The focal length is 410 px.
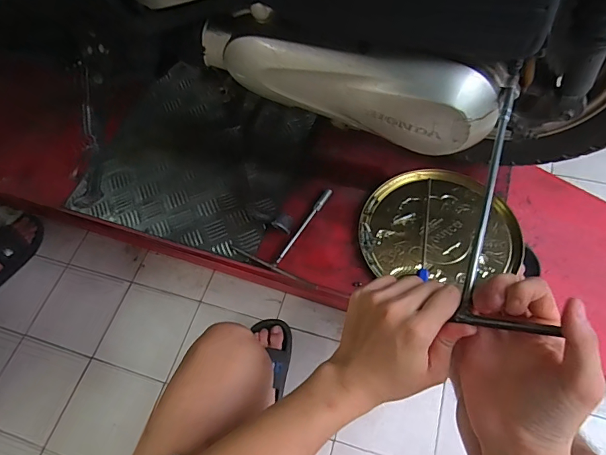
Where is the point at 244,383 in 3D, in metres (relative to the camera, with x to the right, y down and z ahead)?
(-0.058, 0.154, 0.404)

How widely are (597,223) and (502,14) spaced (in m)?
0.81

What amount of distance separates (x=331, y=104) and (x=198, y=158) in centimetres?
41.6

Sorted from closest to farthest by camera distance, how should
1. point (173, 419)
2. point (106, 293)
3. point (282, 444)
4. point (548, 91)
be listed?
point (282, 444), point (173, 419), point (548, 91), point (106, 293)

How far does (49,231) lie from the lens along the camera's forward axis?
1.18m

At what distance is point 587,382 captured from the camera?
25.6 centimetres

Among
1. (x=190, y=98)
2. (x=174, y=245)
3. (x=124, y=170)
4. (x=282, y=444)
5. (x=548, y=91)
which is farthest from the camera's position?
(x=190, y=98)

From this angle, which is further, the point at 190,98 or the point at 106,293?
the point at 106,293

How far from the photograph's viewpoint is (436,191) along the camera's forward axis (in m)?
0.74

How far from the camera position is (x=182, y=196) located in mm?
797

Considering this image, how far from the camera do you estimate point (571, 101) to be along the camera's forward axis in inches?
18.77

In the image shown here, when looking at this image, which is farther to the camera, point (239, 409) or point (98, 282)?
point (98, 282)

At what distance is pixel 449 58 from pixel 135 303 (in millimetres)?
929

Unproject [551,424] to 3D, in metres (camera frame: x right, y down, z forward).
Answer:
(0.163, 0.129, 0.268)

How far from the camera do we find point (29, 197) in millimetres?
864

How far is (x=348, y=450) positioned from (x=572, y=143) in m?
0.70

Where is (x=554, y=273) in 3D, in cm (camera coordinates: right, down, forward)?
(54.1, 9.9, 88.2)

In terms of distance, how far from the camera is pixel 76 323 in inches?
41.28

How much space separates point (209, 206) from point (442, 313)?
0.55 m

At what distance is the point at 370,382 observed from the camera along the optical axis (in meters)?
0.34

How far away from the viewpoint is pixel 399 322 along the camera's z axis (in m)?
0.32

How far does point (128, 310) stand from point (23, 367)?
0.28 m

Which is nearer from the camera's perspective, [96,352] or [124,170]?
[124,170]
